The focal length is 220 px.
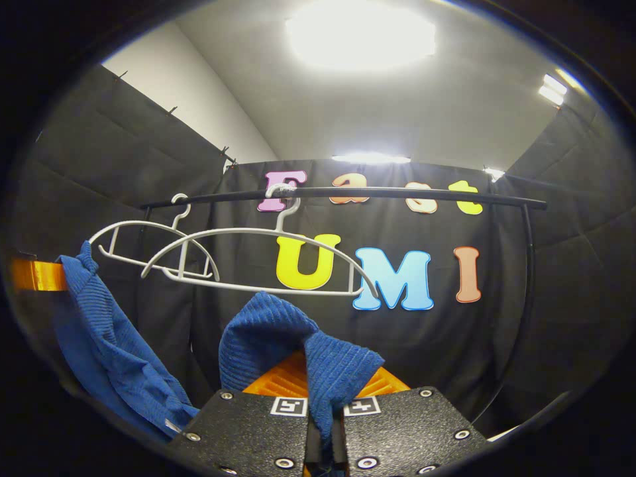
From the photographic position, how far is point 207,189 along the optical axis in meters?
1.231

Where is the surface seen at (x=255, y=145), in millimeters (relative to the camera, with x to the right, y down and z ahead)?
(-878, -1470, 2613)

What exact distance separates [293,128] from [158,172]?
6.748 feet

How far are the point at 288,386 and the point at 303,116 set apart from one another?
2.769 metres

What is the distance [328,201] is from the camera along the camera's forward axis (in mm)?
1136

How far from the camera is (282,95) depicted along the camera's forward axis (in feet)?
6.067

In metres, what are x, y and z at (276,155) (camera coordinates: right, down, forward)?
(-0.665, -1.500, 3.108)

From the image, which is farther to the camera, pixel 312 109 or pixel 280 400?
pixel 312 109

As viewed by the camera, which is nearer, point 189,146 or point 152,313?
point 152,313

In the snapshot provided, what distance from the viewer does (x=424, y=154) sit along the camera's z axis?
2.560m

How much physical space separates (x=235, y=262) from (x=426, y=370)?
1087 millimetres

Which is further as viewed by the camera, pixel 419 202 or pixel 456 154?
pixel 456 154

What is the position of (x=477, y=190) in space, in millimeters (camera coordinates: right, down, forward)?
(937, -330, 962)

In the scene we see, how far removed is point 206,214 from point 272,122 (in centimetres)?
192.3

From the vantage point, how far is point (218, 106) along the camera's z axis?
5.840 feet

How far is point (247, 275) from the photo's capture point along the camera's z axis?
1.002 m

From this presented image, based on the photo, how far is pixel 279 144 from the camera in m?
2.786

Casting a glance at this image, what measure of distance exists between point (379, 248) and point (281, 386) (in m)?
0.890

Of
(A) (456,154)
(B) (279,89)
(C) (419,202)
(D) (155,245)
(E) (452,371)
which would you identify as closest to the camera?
(E) (452,371)

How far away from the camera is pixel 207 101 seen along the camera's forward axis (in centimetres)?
162.1

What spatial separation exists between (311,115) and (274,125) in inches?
21.09

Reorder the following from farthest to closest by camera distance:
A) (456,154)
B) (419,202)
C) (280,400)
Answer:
(456,154), (419,202), (280,400)

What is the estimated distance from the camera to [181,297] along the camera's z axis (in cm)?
90.5
